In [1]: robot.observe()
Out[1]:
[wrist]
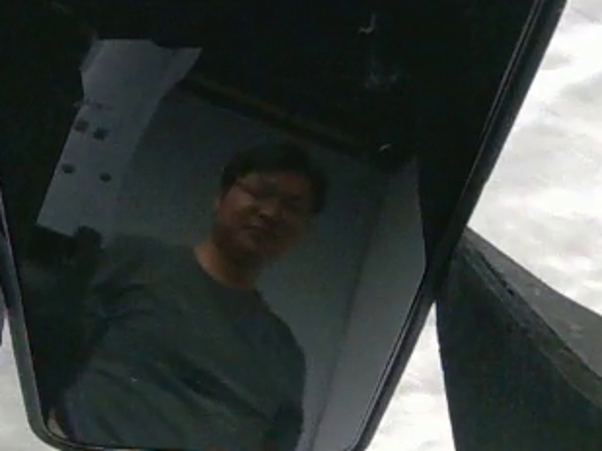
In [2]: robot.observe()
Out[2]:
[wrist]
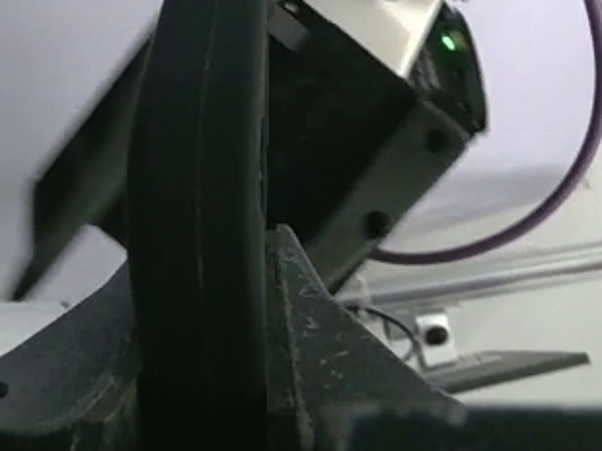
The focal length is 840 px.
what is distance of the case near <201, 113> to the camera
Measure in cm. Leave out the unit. 8.7
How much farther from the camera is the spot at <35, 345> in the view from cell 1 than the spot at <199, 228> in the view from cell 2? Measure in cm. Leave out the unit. 7.2
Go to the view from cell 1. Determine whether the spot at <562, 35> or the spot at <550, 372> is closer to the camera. spot at <550, 372>
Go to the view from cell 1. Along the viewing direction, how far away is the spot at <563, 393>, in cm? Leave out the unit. 8.8
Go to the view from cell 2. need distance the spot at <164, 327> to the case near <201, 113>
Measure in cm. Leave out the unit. 2.2
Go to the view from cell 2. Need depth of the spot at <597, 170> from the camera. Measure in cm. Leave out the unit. 104.1
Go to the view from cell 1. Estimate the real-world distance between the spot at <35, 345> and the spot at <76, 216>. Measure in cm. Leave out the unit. 3.7
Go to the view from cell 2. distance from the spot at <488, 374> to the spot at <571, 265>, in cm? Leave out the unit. 19.3
